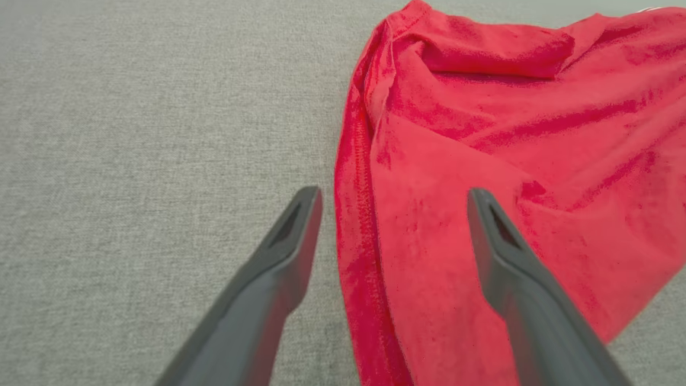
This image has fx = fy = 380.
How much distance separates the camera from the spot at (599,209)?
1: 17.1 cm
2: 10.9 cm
1
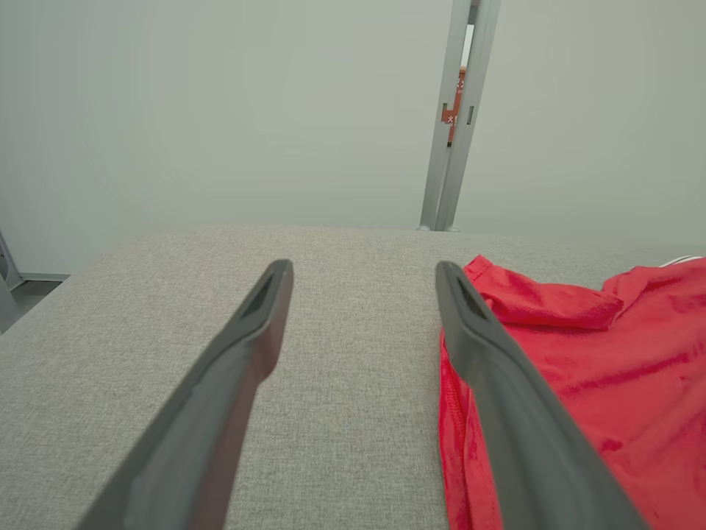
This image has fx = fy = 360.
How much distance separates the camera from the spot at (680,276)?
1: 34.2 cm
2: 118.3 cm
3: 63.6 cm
1
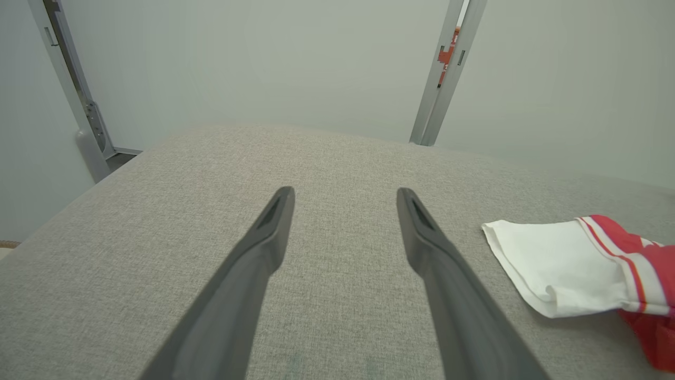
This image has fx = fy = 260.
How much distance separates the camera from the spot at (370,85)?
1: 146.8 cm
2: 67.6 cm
2
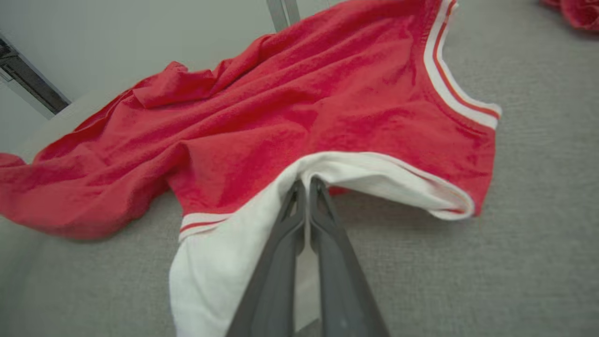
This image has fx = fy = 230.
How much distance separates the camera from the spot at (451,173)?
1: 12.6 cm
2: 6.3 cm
1
